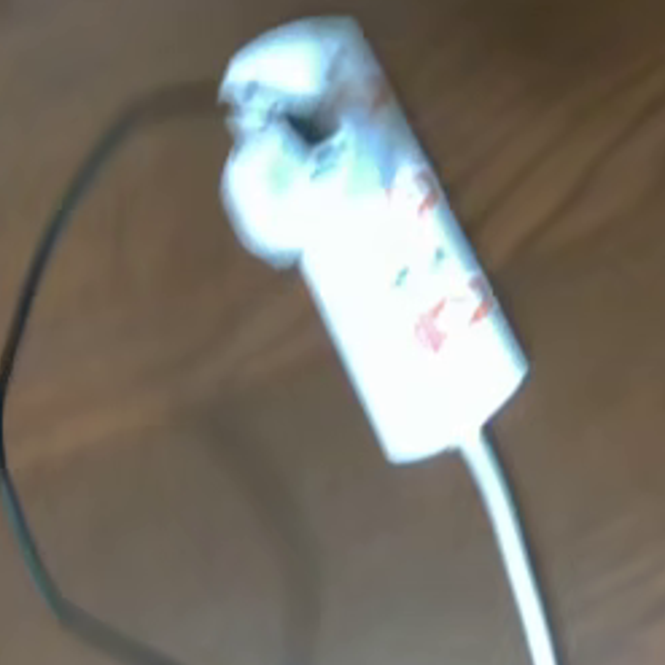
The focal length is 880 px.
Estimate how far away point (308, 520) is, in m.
0.393
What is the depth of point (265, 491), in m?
0.400
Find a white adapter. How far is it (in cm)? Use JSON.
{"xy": [335, 200], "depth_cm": 36.7}
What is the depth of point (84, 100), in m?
0.471
